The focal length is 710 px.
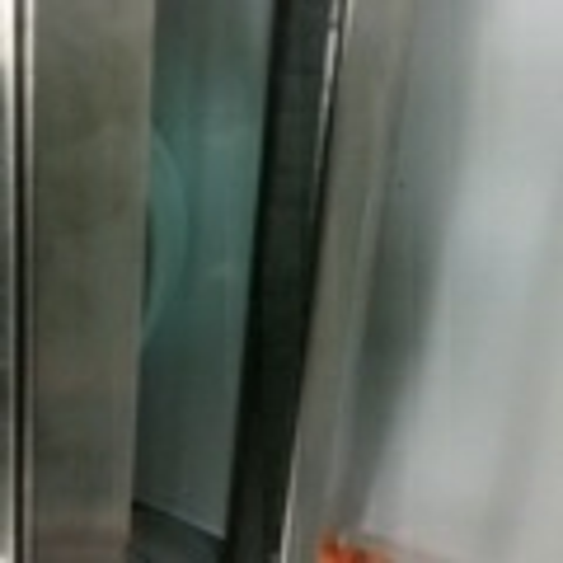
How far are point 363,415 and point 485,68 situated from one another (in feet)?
0.519

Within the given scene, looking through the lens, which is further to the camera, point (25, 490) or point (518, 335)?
point (518, 335)

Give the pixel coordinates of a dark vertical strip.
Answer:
(288, 269)

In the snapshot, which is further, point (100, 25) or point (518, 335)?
point (518, 335)

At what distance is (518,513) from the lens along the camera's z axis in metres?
0.315

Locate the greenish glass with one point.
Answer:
(194, 269)

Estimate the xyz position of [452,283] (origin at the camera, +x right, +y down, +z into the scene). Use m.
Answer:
(0.063, -0.009, 0.304)

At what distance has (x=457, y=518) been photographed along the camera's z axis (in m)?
0.324

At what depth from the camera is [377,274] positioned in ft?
1.029

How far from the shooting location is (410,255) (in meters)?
0.307

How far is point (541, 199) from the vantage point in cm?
28.6

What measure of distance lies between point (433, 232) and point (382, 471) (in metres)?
0.114

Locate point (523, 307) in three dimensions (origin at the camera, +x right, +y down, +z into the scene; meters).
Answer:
(0.091, 0.001, 0.296)

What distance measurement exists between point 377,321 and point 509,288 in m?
0.058

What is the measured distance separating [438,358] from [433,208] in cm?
6.6

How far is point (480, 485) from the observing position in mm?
317

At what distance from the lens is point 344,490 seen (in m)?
0.340

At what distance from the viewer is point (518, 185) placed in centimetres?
28.8
